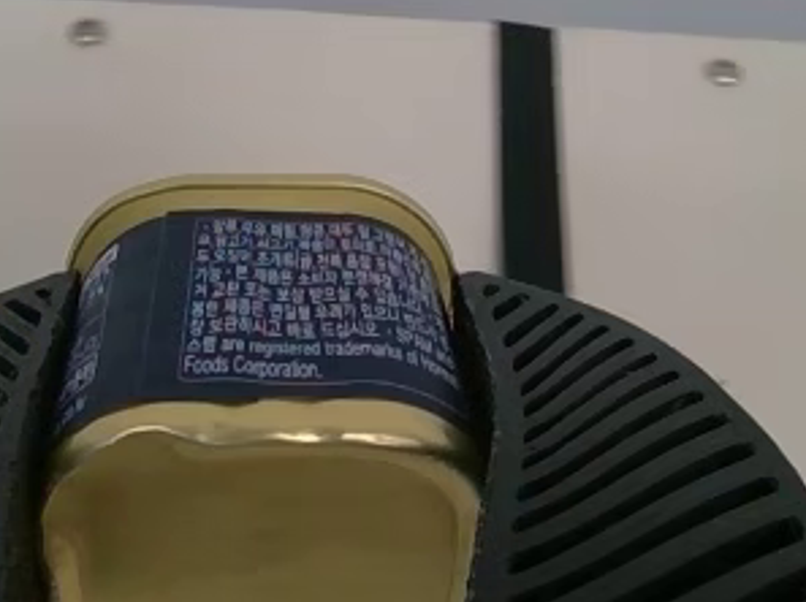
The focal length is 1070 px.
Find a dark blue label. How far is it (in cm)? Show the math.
Location: (202, 305)
Opposite edges: (77, 323), (443, 313)
Size in pixels = √((443 - 77)² + (323 - 313)²) = 366 px
Actual size ≈ 3.8 cm
Distance = focal length · actual size / size in pixels = 1070 · 3.8 / 366 = 11.1 cm
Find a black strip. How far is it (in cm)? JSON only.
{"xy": [522, 47], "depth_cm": 43.2}
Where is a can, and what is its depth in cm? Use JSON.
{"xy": [264, 505], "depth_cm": 9.7}
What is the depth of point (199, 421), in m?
0.095
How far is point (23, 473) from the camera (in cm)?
9.3
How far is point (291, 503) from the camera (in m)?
0.097
